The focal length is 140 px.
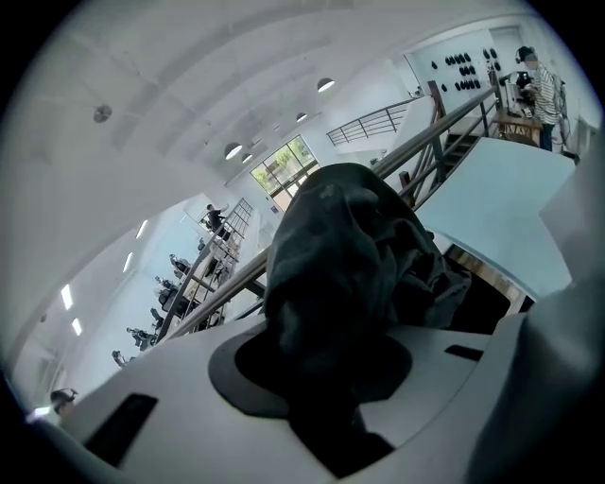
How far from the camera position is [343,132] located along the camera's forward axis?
5859 millimetres

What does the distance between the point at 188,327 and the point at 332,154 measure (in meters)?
8.853

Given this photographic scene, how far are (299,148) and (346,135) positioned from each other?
261.0 centimetres

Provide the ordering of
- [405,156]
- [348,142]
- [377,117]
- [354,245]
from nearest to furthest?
[354,245]
[405,156]
[377,117]
[348,142]

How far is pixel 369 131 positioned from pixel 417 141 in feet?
19.865

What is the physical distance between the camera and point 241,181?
6958 mm

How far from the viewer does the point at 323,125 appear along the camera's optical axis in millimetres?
6419

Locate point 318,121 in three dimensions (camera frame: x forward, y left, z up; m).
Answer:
(6.283, -0.740, 6.377)

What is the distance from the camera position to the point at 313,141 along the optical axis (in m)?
6.809

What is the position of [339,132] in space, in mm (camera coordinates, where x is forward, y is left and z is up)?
(6092, -1800, 5471)

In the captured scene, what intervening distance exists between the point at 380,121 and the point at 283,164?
5.202 m

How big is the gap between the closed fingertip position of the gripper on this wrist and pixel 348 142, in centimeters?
801.3

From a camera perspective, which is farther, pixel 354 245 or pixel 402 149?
pixel 402 149

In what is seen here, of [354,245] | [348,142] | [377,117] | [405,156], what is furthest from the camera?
[348,142]

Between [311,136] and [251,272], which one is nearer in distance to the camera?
[251,272]

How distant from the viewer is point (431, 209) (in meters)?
0.589

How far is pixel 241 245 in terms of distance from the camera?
14.056ft

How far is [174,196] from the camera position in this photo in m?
2.529

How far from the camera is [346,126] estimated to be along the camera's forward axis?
5.476 meters

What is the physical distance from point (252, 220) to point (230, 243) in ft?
8.404

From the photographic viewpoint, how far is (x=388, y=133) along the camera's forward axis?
3.992 metres

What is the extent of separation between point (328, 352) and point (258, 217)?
7256 millimetres

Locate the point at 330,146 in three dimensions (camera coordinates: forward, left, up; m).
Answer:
(7.048, -1.457, 5.238)

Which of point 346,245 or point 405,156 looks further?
point 405,156

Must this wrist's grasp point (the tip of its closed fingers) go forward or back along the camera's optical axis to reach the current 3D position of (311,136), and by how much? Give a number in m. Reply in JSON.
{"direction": "forward", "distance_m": 6.557}

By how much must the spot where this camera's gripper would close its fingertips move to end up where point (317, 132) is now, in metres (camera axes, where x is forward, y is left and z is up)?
(6.485, -0.688, 5.882)

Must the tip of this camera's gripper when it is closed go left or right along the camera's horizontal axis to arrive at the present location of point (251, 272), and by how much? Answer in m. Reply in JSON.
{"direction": "left", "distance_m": 0.263}
